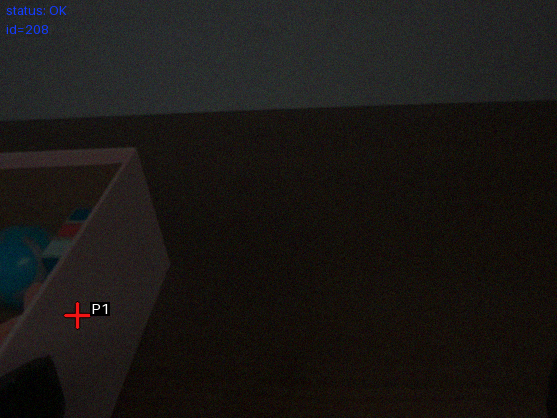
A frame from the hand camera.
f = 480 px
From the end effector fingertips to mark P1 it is 18 centimetres.
